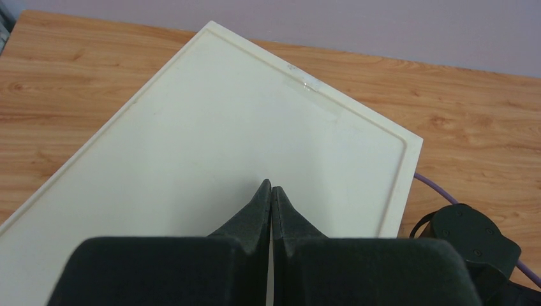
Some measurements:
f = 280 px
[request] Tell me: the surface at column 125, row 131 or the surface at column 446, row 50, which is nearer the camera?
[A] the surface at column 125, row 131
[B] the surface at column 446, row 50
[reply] [A]
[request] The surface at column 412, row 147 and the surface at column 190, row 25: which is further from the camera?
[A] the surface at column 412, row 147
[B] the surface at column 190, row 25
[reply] [B]
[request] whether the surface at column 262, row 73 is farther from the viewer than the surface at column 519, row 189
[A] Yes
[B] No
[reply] [B]
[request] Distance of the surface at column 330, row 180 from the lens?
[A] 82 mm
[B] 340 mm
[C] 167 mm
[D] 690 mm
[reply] [C]
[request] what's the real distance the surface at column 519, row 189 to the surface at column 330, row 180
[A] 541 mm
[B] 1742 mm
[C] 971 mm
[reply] [A]
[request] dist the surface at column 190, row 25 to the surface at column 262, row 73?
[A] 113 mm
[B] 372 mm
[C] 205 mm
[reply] [B]
